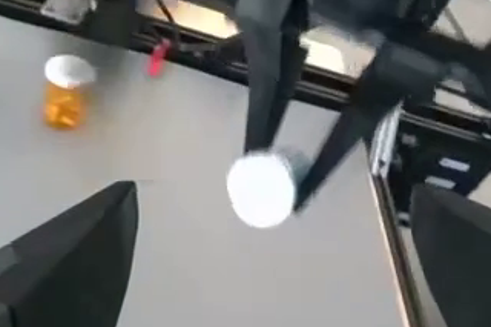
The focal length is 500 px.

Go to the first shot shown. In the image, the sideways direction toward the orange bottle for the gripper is left.
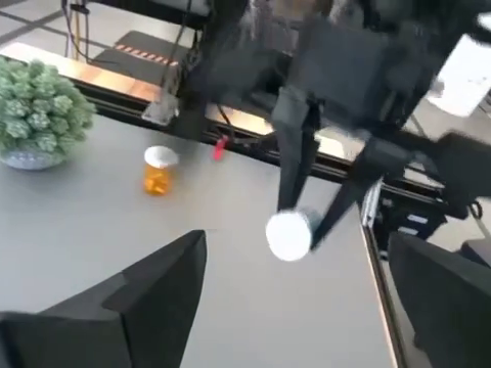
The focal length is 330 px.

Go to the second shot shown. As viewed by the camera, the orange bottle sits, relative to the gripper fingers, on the left.
